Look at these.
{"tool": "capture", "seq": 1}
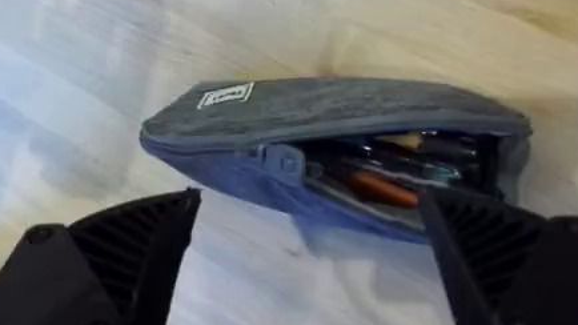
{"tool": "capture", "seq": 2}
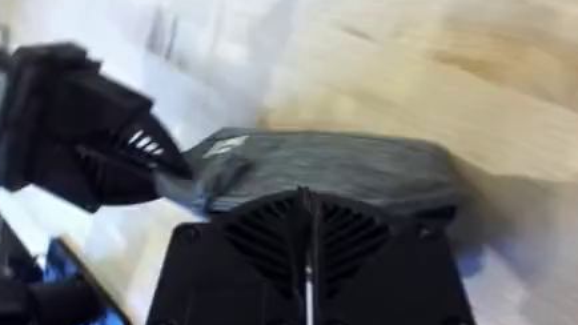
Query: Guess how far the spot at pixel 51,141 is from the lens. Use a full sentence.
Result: The depth at the spot at pixel 51,141 is 34.1 centimetres.
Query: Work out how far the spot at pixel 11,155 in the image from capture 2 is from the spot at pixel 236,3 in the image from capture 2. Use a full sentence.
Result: Taking depth into account, the spot at pixel 11,155 in the image from capture 2 and the spot at pixel 236,3 in the image from capture 2 are 21.8 centimetres apart.
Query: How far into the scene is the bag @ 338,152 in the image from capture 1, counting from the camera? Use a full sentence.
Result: The bag @ 338,152 in the image from capture 1 lies at roughly 30.3 centimetres from the camera.
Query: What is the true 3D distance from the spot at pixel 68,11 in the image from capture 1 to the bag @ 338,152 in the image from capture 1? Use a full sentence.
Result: The Euclidean distance from the spot at pixel 68,11 in the image from capture 1 to the bag @ 338,152 in the image from capture 1 measures 26.4 centimetres.
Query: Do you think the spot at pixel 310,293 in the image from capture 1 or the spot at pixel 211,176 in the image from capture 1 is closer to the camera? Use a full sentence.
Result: Of the spot at pixel 310,293 in the image from capture 1 and the spot at pixel 211,176 in the image from capture 1, nearest the camera position is the spot at pixel 211,176 in the image from capture 1.
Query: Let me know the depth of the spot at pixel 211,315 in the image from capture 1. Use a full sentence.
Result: As far as I can tell, the spot at pixel 211,315 in the image from capture 1 is 38.5 centimetres from the camera.
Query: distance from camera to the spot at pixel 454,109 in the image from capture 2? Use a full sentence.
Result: The camera is separated from the spot at pixel 454,109 in the image from capture 2 by 30.3 centimetres.
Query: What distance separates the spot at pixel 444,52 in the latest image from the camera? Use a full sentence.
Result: The picture puts the spot at pixel 444,52 in the latest image at a depth of 30.7 centimetres.
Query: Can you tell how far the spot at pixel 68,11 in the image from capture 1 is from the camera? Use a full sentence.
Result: The spot at pixel 68,11 in the image from capture 1 appears at a camera distance of 40.6 centimetres.
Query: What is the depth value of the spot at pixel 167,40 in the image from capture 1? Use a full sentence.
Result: The range from the camera to the spot at pixel 167,40 in the image from capture 1 is 37.9 centimetres.
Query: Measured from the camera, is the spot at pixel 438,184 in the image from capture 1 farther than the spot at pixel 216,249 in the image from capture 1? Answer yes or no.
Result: no
